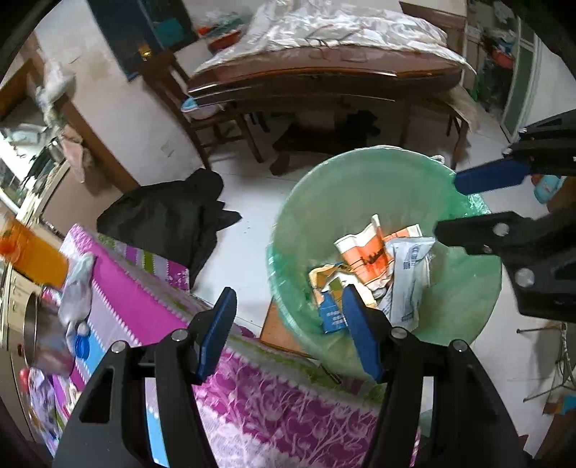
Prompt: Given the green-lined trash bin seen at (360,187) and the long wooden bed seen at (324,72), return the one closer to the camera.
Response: The green-lined trash bin.

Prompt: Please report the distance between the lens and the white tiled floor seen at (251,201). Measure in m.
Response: 1.273 m.

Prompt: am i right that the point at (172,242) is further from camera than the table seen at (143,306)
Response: Yes.

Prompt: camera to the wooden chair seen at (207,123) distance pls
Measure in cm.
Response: 113.3 cm.

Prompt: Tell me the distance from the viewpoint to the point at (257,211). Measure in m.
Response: 1.225 m.

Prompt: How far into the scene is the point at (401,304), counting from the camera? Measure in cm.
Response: 25.9 cm.

